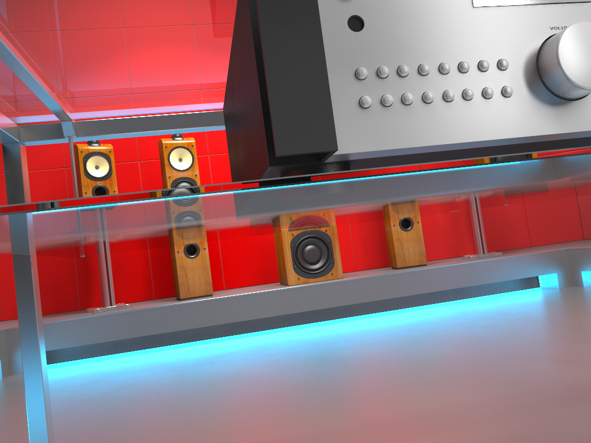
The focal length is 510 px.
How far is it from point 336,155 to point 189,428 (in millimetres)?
1290

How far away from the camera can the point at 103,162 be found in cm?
314

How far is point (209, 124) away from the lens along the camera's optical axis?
0.79 m

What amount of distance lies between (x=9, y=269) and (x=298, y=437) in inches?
117

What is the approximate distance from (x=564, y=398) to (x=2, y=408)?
1.95 m

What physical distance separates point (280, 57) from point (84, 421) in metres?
1.65

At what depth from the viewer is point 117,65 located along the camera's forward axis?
60 cm

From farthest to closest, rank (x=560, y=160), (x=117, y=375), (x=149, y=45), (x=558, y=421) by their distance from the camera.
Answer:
(x=117, y=375) → (x=558, y=421) → (x=149, y=45) → (x=560, y=160)

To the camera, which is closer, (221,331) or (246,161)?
(246,161)

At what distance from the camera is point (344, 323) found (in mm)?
3019

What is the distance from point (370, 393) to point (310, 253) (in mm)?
1734

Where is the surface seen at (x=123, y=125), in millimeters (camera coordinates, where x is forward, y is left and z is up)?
(768, 258, 144)

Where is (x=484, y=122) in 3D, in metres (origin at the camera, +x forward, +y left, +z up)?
(0.34, -0.13, 0.07)

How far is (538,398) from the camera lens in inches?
50.8

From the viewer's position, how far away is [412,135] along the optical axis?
33cm

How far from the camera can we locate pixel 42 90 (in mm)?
609

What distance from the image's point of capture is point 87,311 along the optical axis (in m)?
3.17

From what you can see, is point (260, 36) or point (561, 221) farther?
point (561, 221)

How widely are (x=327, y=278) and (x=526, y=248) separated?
1873 mm

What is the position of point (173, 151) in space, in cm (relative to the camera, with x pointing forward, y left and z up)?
(319, 76, 43)

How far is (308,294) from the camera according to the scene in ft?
9.92

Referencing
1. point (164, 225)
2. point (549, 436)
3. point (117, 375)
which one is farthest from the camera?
point (117, 375)

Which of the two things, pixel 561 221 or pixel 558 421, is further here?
pixel 561 221
